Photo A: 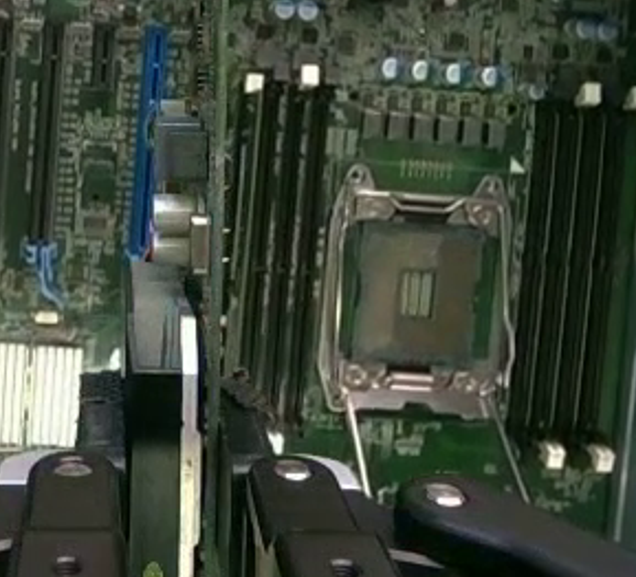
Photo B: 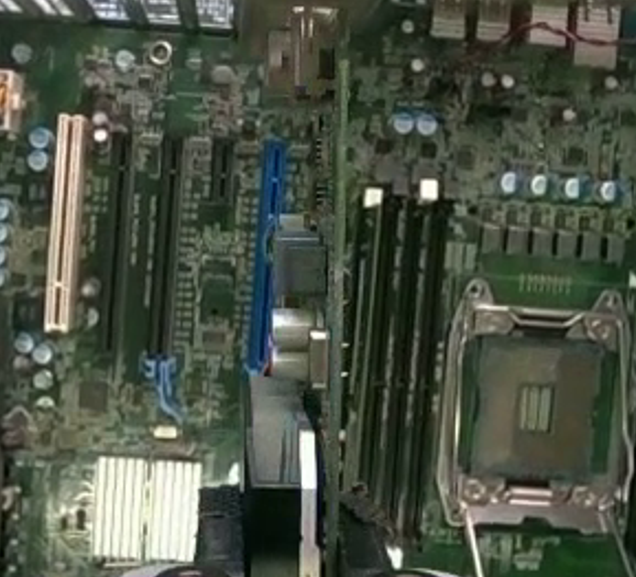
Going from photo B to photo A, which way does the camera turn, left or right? right
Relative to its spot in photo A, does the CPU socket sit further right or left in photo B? right
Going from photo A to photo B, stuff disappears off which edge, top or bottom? bottom
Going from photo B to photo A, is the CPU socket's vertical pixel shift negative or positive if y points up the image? positive
